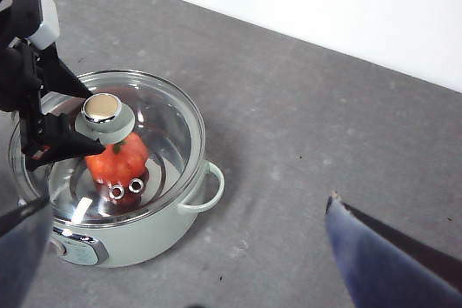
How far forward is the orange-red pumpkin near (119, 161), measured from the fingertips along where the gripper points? Roughly 344 millimeters ahead of the tips.
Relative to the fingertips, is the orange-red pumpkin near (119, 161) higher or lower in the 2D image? The orange-red pumpkin near (119, 161) is higher in the 2D image.
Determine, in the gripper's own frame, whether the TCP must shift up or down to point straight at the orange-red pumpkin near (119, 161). Move down.
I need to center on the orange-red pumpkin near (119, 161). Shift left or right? The answer is left.
